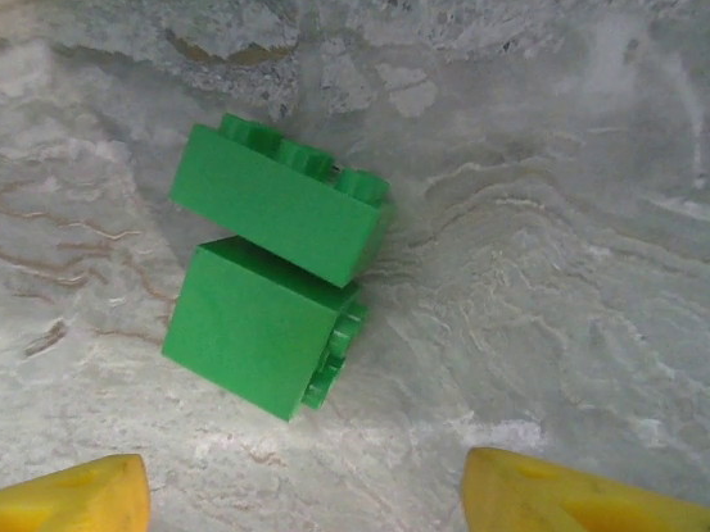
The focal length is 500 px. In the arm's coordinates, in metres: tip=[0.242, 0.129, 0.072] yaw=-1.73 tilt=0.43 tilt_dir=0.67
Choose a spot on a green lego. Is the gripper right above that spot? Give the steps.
Green lego: at (261, 327)
Going straight down, the gripper lands at: (368, 376)
Offset right in the image ~ -0.020 m
Offset up in the image ~ 0.021 m
Image right, in the arm's axes = (cos(yaw), sin(yaw)) = (cos(-1.73), sin(-1.73)) = (-0.159, -0.987)
Image up, in the arm's axes = (-sin(yaw), cos(yaw)) = (0.987, -0.159)
Move = offset right * image right + offset up * image up = -0.020 * (-0.159, -0.987) + 0.021 * (0.987, -0.159) = (0.024, 0.016) m
Goal = tip + move = (0.242, 0.129) + (0.024, 0.016) = (0.266, 0.145) m
Length of the move = sqrt(0.024**2 + 0.016**2) = 0.029 m
Lined up (within 0.02 m)? 0.029 >= 0.02, so no
